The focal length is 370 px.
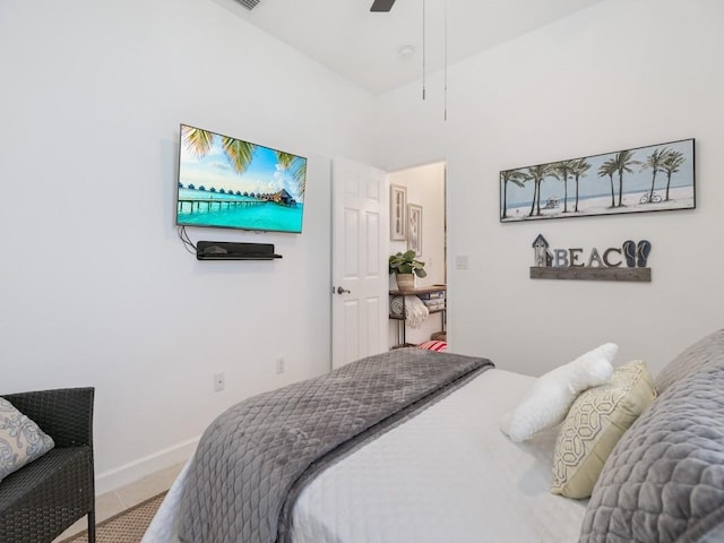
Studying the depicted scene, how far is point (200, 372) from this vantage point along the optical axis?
246cm

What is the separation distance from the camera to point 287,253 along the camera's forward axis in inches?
118

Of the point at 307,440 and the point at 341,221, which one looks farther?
the point at 341,221

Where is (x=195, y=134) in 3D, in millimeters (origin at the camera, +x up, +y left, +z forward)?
(837, 1016, 2248)

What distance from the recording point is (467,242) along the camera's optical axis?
3211 millimetres

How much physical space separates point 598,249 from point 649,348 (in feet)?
2.34

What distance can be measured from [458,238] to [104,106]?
8.71 feet

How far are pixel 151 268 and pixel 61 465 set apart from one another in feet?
3.69

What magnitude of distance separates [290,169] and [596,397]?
2.42 metres

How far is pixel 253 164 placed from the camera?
8.45ft

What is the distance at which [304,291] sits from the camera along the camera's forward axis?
10.3ft

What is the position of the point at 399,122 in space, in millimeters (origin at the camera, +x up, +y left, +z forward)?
(1484, -378, 3684)

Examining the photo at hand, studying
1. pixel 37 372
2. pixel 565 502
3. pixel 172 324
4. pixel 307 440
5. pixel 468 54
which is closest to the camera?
pixel 565 502

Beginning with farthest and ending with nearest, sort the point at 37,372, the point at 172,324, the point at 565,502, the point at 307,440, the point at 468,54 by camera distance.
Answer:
the point at 468,54
the point at 172,324
the point at 37,372
the point at 307,440
the point at 565,502

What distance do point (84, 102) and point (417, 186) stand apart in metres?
3.77

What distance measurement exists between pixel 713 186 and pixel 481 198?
1.44 meters

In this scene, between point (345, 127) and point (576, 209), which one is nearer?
point (576, 209)

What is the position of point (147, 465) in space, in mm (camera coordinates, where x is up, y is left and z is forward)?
(-1149, 1270, 2188)

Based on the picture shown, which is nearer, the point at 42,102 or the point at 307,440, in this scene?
the point at 307,440

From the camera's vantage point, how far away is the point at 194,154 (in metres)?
2.26

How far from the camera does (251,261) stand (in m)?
2.76

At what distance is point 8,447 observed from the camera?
129 centimetres

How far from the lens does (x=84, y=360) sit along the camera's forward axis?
1964 mm
